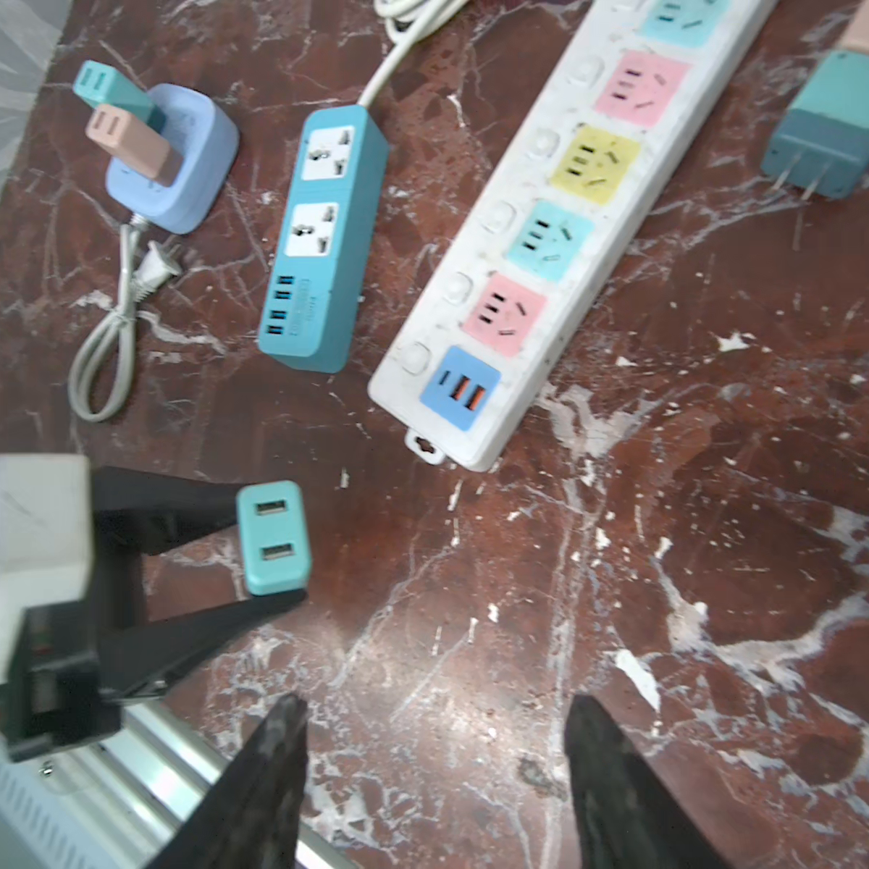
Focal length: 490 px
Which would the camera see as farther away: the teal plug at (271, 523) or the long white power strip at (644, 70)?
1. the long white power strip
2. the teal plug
1. the long white power strip

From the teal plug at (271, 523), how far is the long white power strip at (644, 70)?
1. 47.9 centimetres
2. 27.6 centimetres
2. 27.6 centimetres

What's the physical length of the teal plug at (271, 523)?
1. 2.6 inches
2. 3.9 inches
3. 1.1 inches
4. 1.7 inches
4. 1.7 inches

